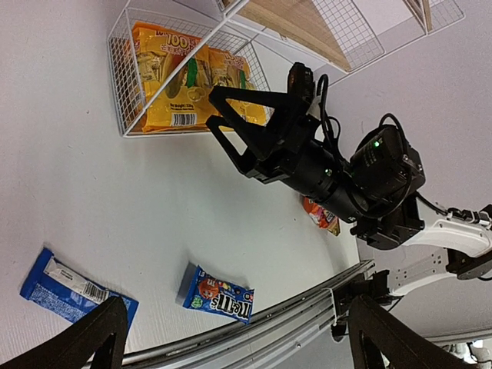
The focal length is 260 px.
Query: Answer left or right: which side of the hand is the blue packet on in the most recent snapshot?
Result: Left.
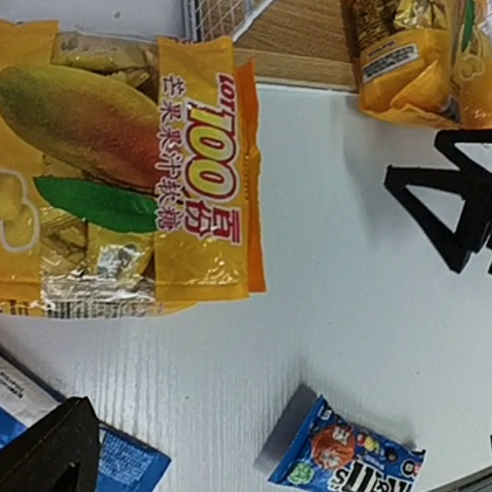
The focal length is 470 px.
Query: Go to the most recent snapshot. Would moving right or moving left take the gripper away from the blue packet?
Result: Left.
